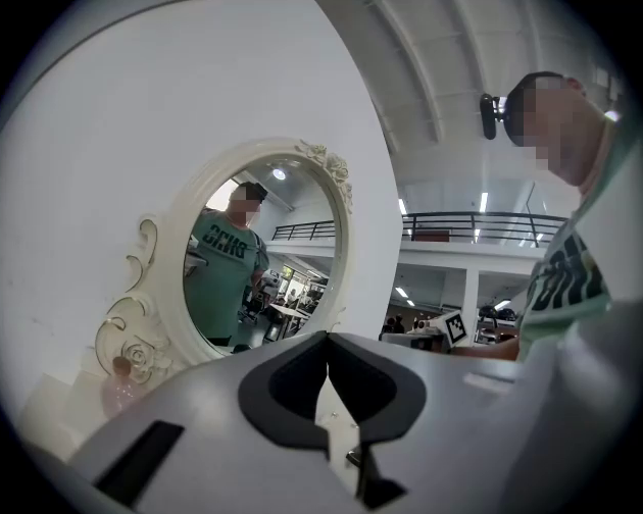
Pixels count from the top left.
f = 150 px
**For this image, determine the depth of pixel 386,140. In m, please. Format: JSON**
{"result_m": 3.680}

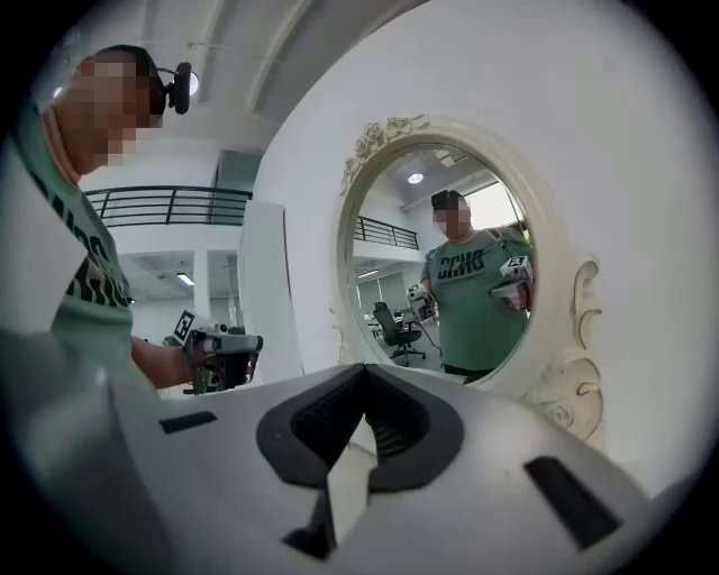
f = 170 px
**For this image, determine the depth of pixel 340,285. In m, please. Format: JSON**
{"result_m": 0.510}

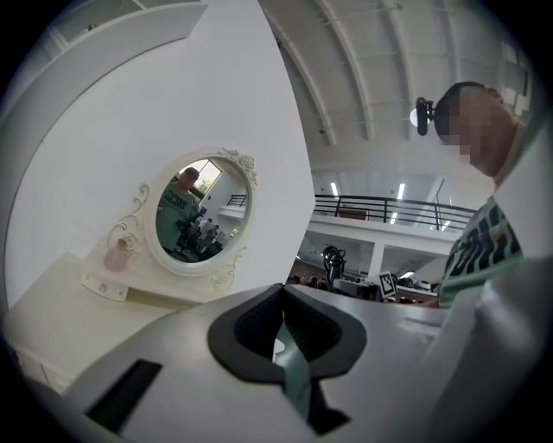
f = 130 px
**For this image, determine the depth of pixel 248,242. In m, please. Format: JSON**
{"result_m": 0.800}

